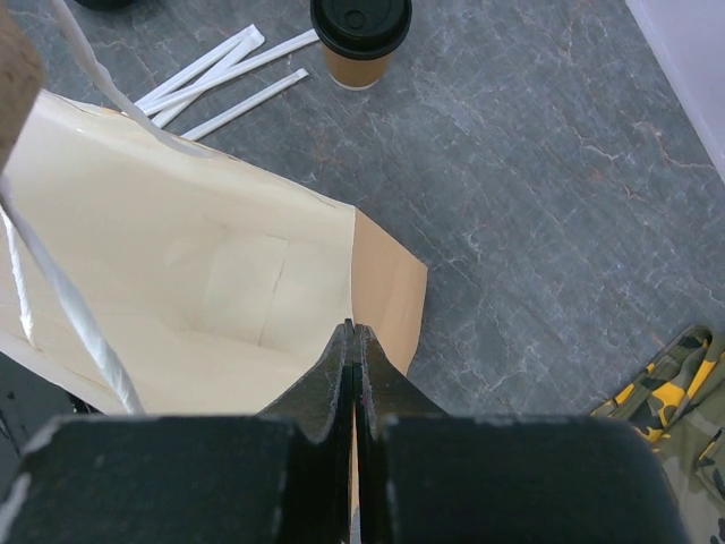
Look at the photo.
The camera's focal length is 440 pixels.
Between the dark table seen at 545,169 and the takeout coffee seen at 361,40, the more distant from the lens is the dark table.
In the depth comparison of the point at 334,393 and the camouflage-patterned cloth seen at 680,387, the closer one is the point at 334,393.
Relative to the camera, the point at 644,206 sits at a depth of 49.2 centimetres.
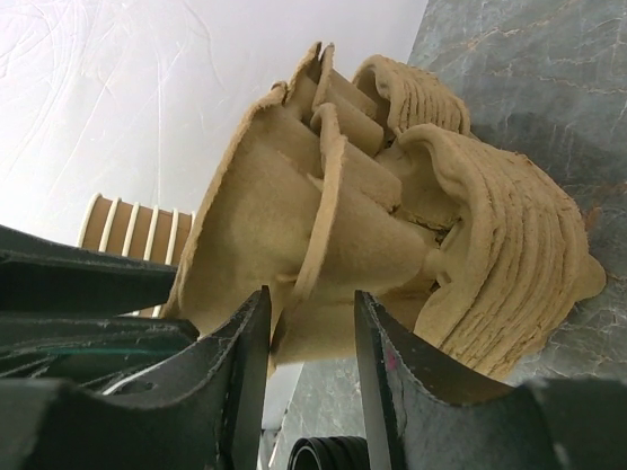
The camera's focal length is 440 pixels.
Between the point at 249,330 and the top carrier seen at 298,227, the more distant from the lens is the top carrier seen at 298,227.
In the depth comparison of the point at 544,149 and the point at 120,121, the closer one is the point at 544,149.
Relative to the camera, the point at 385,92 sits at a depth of 25.7 centimetres.
